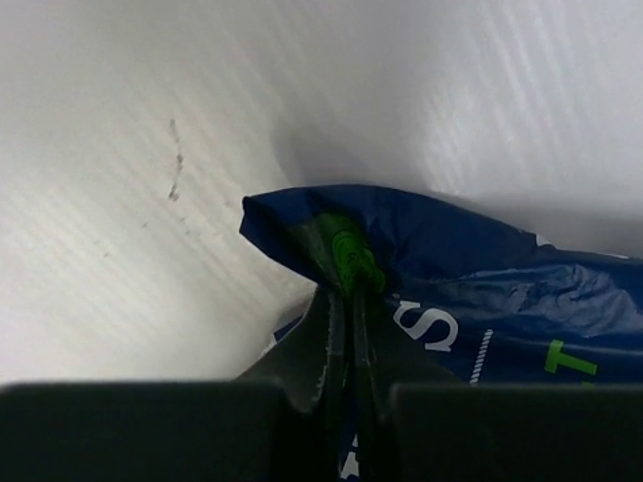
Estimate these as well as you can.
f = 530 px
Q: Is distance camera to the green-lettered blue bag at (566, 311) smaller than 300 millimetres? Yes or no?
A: yes
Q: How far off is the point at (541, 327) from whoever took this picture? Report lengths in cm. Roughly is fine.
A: 14 centimetres
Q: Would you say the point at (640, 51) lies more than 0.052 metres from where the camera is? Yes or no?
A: yes
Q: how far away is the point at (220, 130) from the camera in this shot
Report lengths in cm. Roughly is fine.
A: 13 centimetres
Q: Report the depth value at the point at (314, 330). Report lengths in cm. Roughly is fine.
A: 10 centimetres
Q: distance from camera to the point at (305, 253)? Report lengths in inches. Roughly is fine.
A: 5 inches
